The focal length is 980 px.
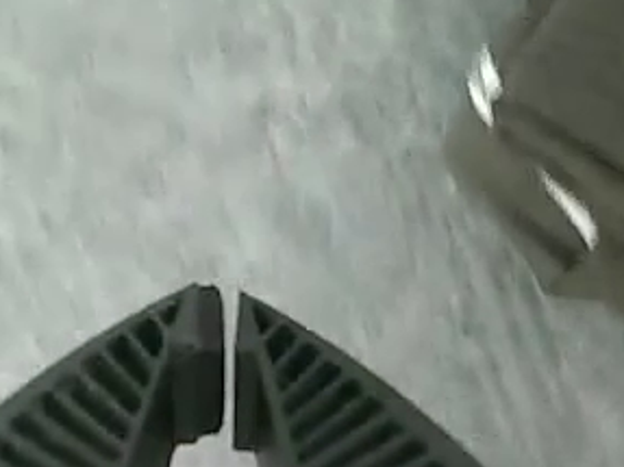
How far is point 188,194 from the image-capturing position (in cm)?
28.4

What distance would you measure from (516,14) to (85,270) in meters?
0.14

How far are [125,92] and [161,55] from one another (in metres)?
0.01

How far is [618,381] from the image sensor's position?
0.887 ft

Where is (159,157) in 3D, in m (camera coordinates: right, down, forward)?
(-0.045, -0.022, 0.285)

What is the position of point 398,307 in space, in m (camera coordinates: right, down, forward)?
(0.024, 0.021, 0.277)

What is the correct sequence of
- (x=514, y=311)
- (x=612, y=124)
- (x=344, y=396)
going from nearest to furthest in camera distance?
(x=344, y=396) → (x=612, y=124) → (x=514, y=311)

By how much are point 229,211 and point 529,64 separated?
0.335 feet

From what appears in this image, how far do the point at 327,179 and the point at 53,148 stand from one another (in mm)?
82

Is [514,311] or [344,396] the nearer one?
[344,396]

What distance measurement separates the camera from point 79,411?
0.11 meters

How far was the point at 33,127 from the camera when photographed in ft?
0.95

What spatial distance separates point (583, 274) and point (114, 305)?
132mm

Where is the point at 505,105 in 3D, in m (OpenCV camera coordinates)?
(0.044, -0.029, 0.224)

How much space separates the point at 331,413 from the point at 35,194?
0.20 m

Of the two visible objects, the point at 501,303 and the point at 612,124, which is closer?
the point at 612,124

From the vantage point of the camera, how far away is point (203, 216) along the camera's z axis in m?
0.28

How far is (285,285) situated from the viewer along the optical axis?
28.1 cm

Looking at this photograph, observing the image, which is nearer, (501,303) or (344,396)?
(344,396)

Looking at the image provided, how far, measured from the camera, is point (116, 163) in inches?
11.26

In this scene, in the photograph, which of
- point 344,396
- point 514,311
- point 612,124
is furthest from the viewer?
point 514,311

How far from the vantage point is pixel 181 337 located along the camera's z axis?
122 millimetres

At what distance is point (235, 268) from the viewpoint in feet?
0.93
